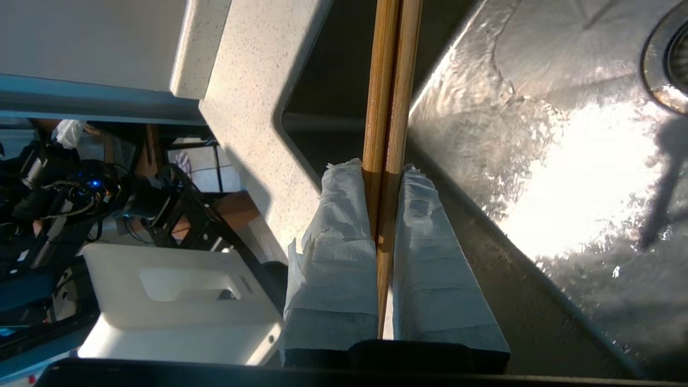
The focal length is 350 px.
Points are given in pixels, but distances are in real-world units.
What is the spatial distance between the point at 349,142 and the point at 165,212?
16.71 inches

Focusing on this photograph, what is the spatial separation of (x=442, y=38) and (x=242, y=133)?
0.279m

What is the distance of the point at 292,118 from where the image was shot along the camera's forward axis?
38.6 centimetres

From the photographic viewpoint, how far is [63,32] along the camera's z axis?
37.0cm

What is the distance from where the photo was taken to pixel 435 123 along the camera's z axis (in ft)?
1.513

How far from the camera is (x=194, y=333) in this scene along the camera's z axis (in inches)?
15.38

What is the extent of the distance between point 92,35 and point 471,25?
1.459 feet

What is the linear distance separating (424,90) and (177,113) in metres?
0.357

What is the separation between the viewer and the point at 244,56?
41.7 cm

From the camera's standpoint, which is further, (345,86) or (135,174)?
(135,174)

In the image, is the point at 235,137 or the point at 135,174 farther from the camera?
the point at 135,174

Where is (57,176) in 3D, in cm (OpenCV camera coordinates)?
(-43.2, -2.9, 51.4)

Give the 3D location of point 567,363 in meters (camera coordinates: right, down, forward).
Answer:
(0.212, 0.159, 0.327)

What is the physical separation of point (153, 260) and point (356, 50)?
35.5cm

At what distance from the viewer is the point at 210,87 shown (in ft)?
1.541

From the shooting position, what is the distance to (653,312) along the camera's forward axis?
1.084ft

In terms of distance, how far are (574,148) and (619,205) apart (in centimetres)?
7.2

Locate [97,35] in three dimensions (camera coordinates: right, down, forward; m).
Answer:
(-0.282, -0.182, 0.388)

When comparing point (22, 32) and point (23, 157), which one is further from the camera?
point (23, 157)

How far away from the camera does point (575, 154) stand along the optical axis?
367mm

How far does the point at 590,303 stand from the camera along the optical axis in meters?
0.359
